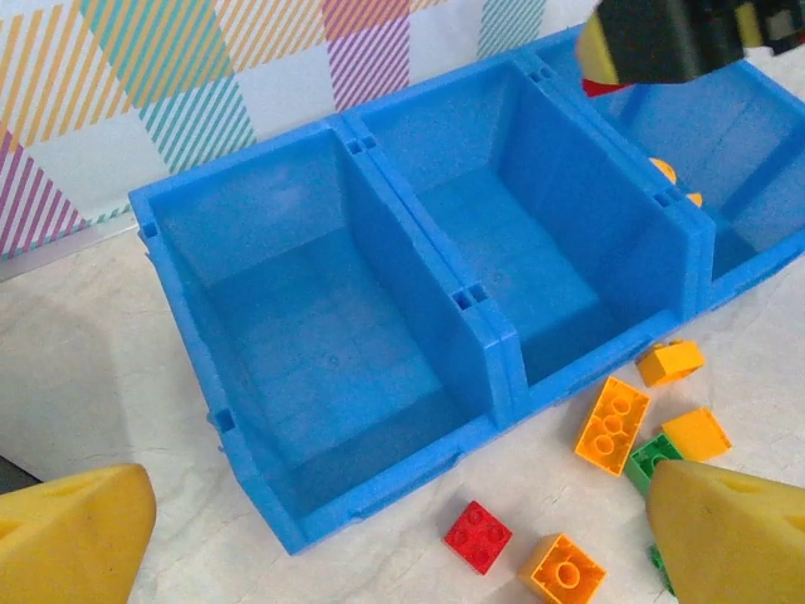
lateral correction for the red lego @ (479, 537): right
wrist-cam vertical offset from the gripper's centerline to the red lego @ (479, 537) (m; count down as positive): 0.193
the red lego @ (479, 537) z distance from camera (m): 0.306
